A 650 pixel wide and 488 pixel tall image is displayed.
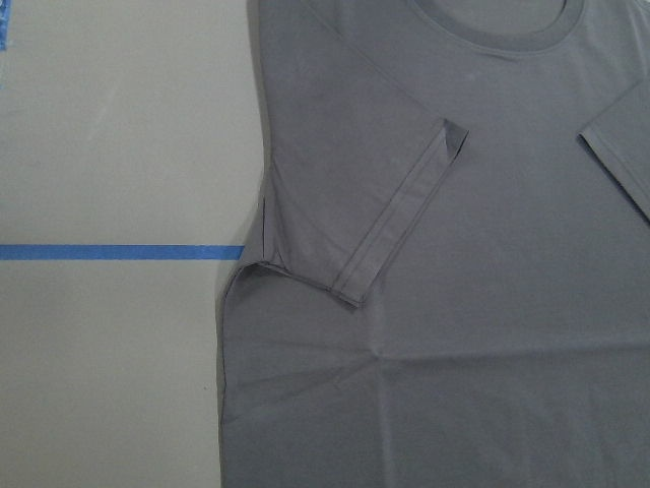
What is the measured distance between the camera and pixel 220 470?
11.55 inches

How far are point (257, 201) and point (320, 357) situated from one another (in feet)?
0.386

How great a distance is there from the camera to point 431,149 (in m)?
0.373

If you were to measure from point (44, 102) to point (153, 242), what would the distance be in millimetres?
124

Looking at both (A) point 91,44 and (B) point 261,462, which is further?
(A) point 91,44

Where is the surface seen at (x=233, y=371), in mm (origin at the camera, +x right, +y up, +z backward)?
(-60, -81, -307)

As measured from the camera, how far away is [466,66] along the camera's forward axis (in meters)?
0.402

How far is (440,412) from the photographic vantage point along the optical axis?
329 mm

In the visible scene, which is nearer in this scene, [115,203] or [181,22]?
[115,203]

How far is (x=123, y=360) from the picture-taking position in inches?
11.66

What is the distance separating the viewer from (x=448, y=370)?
337mm

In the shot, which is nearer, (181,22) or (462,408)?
(462,408)

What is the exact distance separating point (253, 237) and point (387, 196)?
106 millimetres

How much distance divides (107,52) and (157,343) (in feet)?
0.695

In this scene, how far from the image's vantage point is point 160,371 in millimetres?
299

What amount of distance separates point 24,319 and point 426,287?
0.873 ft

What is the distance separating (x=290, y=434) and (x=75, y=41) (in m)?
0.313

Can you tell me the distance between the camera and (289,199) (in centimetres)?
34.0

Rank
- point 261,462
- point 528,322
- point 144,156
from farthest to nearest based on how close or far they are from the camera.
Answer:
point 528,322 > point 144,156 > point 261,462

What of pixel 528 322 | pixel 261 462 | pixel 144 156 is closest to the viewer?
pixel 261 462

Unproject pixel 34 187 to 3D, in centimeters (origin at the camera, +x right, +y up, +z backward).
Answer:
(-19.1, 3.9, -30.9)

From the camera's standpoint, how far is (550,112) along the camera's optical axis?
409 mm

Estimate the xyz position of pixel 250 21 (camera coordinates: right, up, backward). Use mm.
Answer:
(-59, 176, -370)
